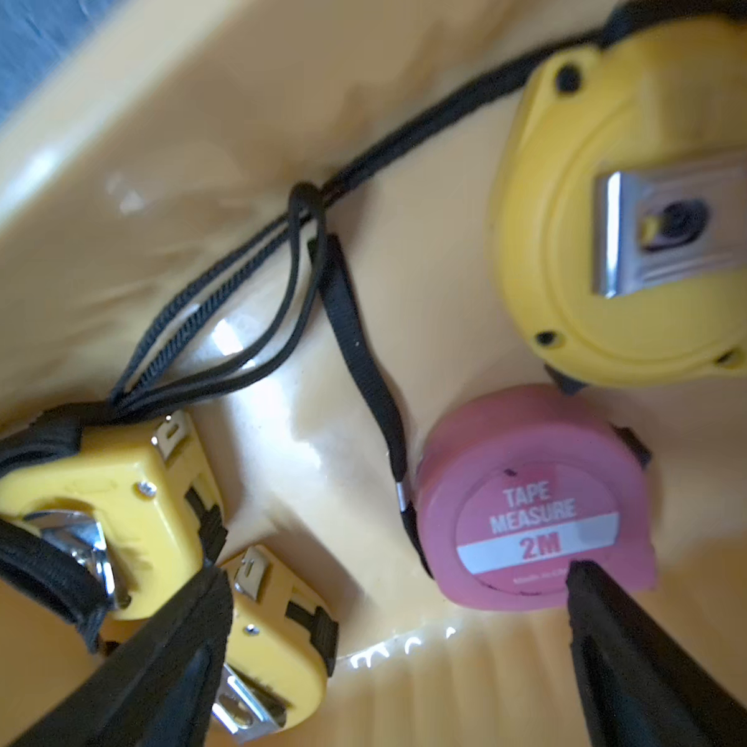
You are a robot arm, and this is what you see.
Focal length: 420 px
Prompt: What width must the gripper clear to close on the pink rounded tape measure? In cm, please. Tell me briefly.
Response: In reality, the pink rounded tape measure is 6cm wide.

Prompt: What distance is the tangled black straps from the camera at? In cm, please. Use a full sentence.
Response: The camera's distance to the tangled black straps comes out to 10cm.

